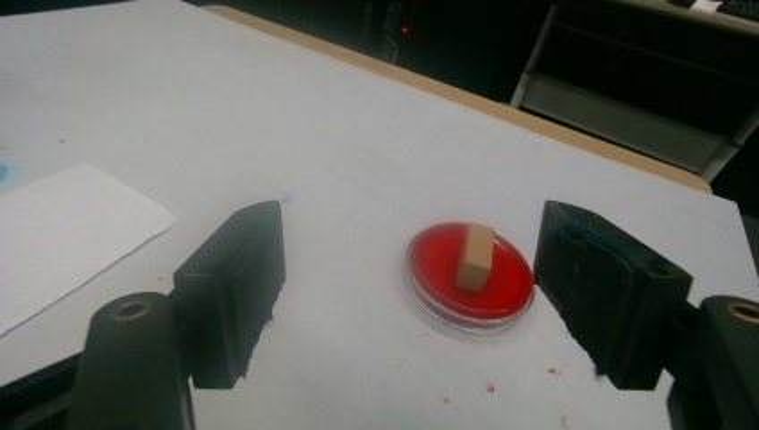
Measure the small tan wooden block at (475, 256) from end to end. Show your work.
True size ≈ 3.7 cm
Opposite edges: (470, 290), (481, 227)
Apparent size = √((481 - 470)² + (290 - 227)²) = 64 px
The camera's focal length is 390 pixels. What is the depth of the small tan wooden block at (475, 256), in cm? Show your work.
Depth = focal length · true size / apparent size = 390 · 3.7 / 64 = 22.5 cm
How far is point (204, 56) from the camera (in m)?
0.453
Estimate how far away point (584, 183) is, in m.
0.367
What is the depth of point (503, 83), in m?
1.755
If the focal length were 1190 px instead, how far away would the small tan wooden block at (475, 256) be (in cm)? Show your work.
Depth = focal length · true size / apparent size = 1190 · 3.7 / 64 = 68.8 cm
